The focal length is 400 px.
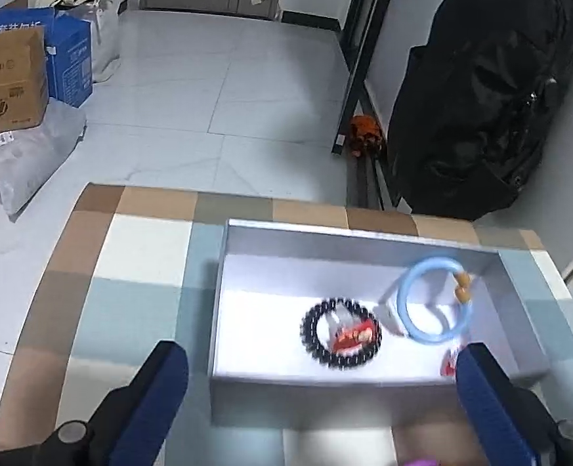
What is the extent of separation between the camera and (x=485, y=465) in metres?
0.194

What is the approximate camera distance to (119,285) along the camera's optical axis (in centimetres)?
25.2

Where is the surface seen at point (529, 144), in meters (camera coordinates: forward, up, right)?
(0.452, 0.120, 0.315)

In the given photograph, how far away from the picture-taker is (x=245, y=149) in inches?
45.51

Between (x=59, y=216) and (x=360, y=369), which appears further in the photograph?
(x=59, y=216)

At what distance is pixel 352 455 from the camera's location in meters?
0.196

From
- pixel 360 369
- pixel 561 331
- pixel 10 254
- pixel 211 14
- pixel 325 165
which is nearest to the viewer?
pixel 360 369

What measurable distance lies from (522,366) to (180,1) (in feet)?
8.439

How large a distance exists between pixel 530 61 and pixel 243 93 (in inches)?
46.70

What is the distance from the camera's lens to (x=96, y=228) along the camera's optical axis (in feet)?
0.931

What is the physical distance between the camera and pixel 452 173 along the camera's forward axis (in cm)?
51.8

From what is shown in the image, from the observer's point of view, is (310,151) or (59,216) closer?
(59,216)

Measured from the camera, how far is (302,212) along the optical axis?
1.114 ft

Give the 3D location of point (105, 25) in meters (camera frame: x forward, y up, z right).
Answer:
(1.216, 0.746, -0.665)

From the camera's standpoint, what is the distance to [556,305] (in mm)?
301

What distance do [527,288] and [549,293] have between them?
0.026m

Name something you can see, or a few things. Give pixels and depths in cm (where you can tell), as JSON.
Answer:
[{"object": "light blue bangle", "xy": [431, 299]}, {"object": "black bag", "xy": [498, 75], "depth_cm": 40.7}, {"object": "black bead bracelet", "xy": [340, 332]}, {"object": "grey open box", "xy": [321, 406], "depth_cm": 17.8}, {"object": "table", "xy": [109, 324], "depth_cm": 23.0}]

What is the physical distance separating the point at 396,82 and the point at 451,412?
1.145 metres
